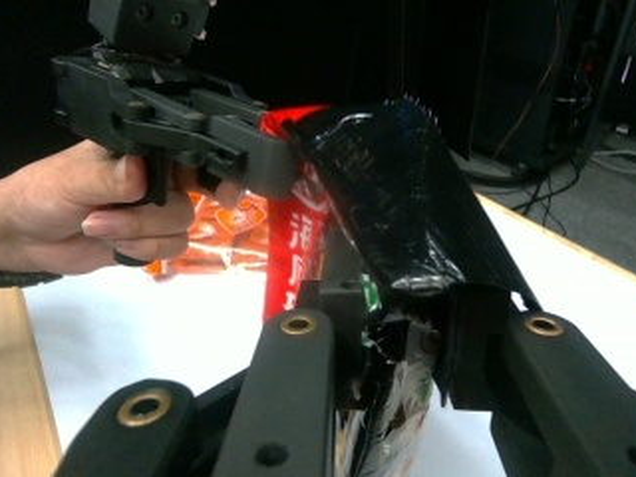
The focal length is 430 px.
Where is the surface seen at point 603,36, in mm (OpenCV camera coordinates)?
(1163, -824, 1661)

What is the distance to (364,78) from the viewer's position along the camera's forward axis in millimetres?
1585

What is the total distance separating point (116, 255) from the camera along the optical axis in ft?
0.845

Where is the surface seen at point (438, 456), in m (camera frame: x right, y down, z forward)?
(0.087, 0.157, 0.304)

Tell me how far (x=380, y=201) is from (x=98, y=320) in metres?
0.426

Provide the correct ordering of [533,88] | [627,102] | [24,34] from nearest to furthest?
[24,34]
[533,88]
[627,102]

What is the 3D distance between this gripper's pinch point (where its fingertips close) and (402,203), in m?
0.027

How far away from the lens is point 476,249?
8.0 cm

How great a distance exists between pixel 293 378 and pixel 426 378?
0.133ft

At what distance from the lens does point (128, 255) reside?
0.250 metres

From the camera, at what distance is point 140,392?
0.206ft

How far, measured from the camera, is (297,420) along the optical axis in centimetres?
5.3

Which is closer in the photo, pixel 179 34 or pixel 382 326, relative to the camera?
pixel 382 326

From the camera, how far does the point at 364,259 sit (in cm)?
8.2

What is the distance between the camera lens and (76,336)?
426 mm

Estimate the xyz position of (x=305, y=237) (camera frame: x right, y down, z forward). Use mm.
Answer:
(-5, 0, 172)

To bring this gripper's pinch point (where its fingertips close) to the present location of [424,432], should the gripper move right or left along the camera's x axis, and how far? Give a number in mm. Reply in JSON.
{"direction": "right", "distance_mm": 62}

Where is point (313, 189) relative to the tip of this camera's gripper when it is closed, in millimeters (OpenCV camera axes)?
(-19, -26, 48)

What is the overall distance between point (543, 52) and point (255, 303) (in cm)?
133.8

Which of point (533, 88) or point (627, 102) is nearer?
point (533, 88)

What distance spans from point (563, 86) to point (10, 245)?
1.827m

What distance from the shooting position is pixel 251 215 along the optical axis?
522 mm

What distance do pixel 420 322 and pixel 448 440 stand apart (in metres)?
0.277

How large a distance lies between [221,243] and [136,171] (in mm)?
289

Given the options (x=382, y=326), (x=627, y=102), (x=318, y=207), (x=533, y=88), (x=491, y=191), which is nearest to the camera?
(x=382, y=326)

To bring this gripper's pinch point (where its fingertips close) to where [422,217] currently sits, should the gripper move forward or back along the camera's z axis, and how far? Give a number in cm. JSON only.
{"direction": "back", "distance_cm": 2.6}

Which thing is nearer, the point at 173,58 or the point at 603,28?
the point at 173,58
